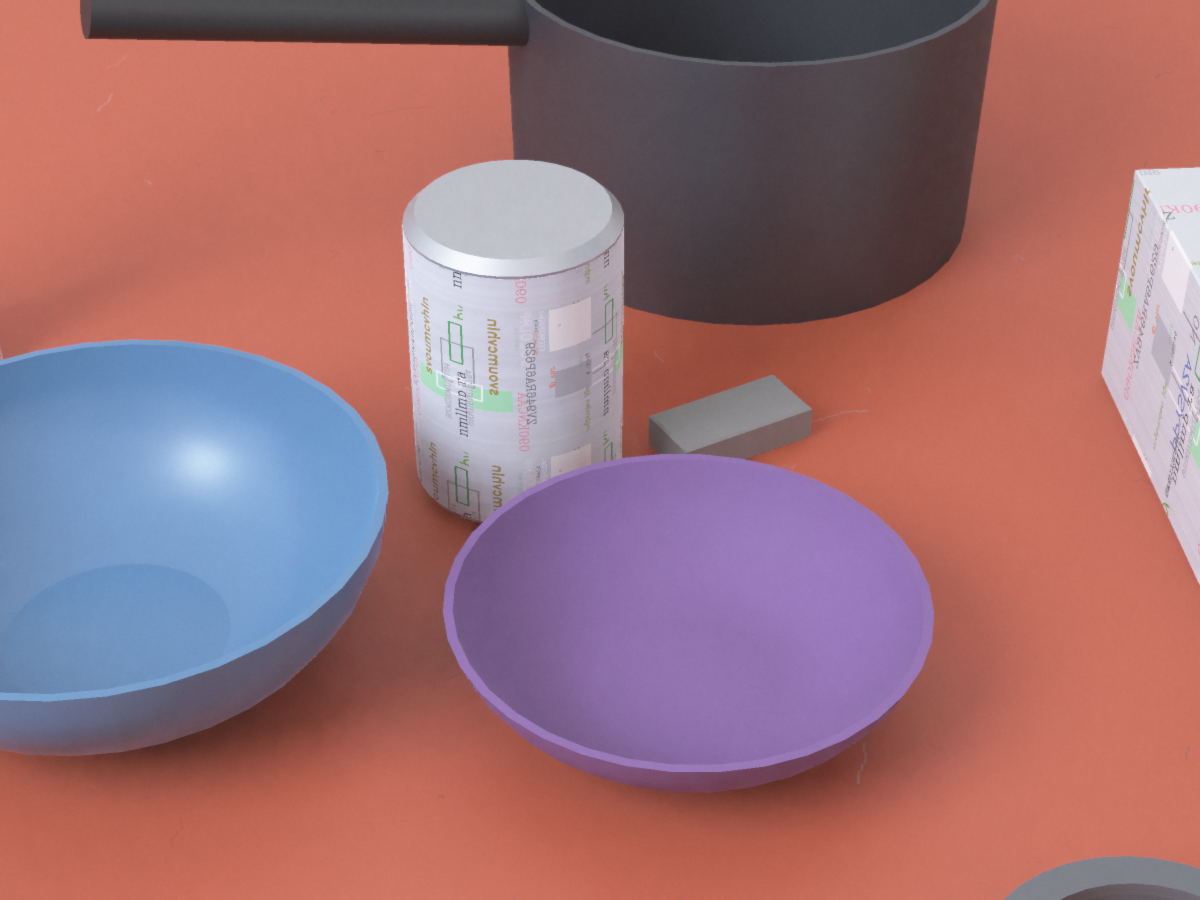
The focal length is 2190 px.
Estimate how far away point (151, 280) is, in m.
0.899
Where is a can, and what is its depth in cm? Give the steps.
Position in the image: (513, 329)
Opposite edges: (509, 160), (528, 488)
Size in the image = √((528 - 509)² + (488 - 160)²) = 329 px
Real size ≈ 11.2 cm
Distance = focal length × real size / size in the image = 2190 × 11.2 / 329 = 74.6 cm
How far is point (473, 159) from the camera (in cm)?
98.2
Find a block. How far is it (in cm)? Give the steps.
Position in the image: (733, 422)
Opposite edges: (656, 451), (803, 402)
Size in the image = √((803 - 656)² + (451 - 402)²) = 155 px
Real size ≈ 5.8 cm
Distance = focal length × real size / size in the image = 2190 × 5.8 / 155 = 81.9 cm
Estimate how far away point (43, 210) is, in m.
0.945
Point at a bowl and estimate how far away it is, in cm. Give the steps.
Position in the image: (688, 620)
Opposite edges: (445, 623), (932, 623)
Size in the image = 932 - 445 = 487 px
Real size ≈ 14.9 cm
Distance = focal length × real size / size in the image = 2190 × 14.9 / 487 = 67.0 cm
